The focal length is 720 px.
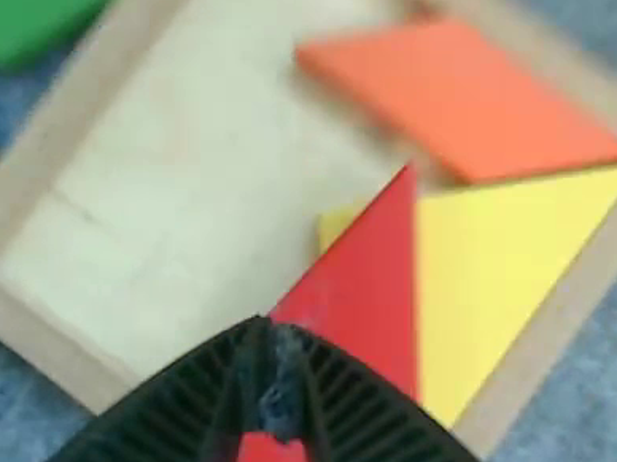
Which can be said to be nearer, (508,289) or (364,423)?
(364,423)

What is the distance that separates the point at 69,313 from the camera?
17.7cm

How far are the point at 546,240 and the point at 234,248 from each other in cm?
7.6

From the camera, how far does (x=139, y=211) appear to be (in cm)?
18.0

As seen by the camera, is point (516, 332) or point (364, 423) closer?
point (364, 423)

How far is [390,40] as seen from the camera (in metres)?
0.18

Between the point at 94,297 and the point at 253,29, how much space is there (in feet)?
0.26

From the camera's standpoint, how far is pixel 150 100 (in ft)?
0.60

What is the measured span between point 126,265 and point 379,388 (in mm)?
91

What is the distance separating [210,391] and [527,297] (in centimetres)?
9.7

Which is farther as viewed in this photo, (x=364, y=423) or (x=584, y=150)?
(x=584, y=150)

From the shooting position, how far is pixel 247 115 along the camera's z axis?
0.601 feet

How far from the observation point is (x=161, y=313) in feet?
0.58

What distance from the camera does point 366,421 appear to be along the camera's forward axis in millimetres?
101

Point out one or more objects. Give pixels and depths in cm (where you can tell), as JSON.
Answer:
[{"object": "red triangle", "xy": [350, 297]}, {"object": "orange parallelogram", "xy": [461, 91], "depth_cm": 18.0}, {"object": "yellow triangle", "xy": [508, 251], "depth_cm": 17.7}]

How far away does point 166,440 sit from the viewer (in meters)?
0.10

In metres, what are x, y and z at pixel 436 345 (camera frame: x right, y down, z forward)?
(0.030, 0.027, 0.173)

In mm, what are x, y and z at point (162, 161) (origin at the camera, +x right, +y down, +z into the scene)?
(-37, -18, 182)
